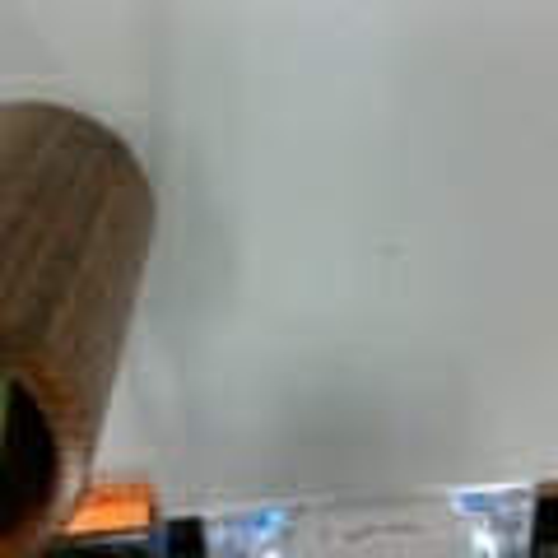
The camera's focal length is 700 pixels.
- distance from camera to the point at (374, 299): 33 centimetres
- the point at (388, 397) behind the vase @ (72, 290) (depth): 17 centimetres
- closest to lens, the point at (81, 374) or the point at (267, 462): The point at (81, 374)
- the point at (137, 86) z distance from camera: 28 centimetres
- the point at (388, 285) observed depth: 32 centimetres
- d(the point at (388, 285), the vase @ (72, 290)): 17 centimetres
